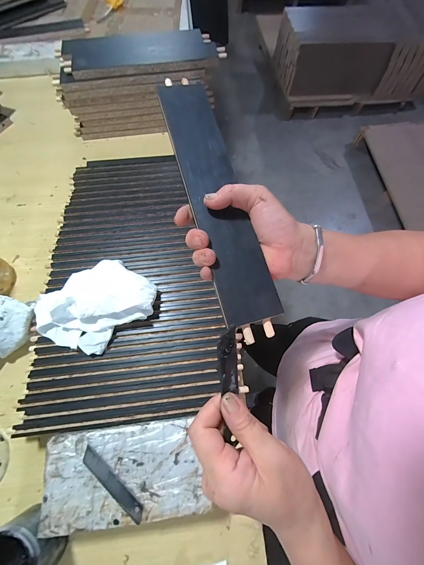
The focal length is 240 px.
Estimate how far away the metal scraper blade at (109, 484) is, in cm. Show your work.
Edge pixels: (85, 450), (142, 517)
True size ≈ 10.4 cm
Size in the image = √((142 − 85)² + (517 − 450)²) = 88 px
Distance = focal length × true size ÷ size in the image = 240 × 10.4 ÷ 88 = 28.4 cm
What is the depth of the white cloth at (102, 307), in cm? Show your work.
Edge pixels: (53, 341), (139, 274)
True size ≈ 16.2 cm
Size in the image = √((139 − 53)² + (341 − 274)²) = 109 px
Distance = focal length × true size ÷ size in the image = 240 × 16.2 ÷ 109 = 35.7 cm
